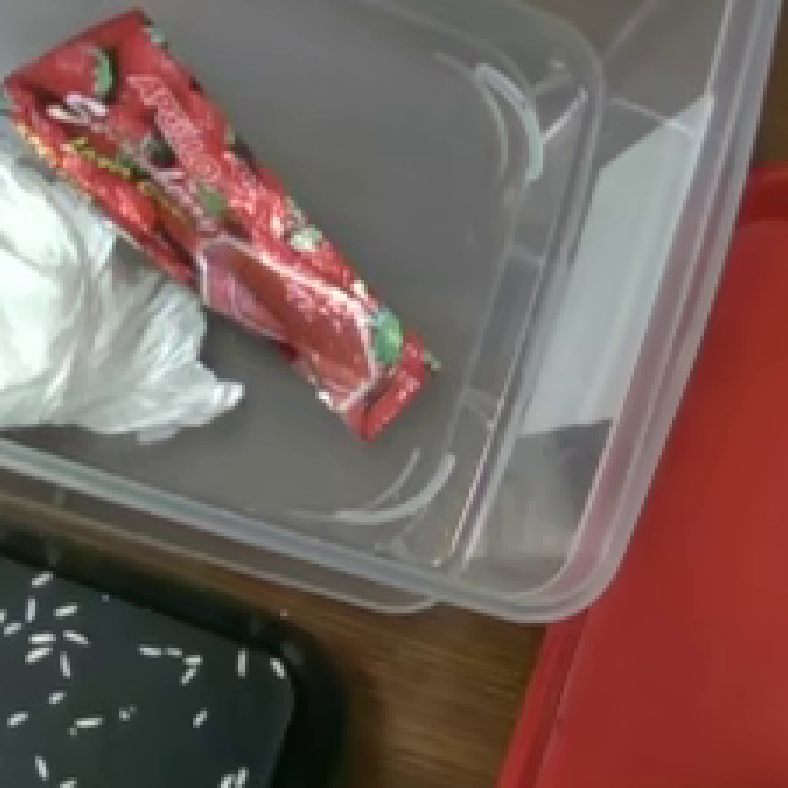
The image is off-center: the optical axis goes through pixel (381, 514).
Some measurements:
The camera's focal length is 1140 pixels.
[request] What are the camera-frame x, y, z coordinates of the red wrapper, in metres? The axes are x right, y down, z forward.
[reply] (-0.039, -0.084, 0.318)
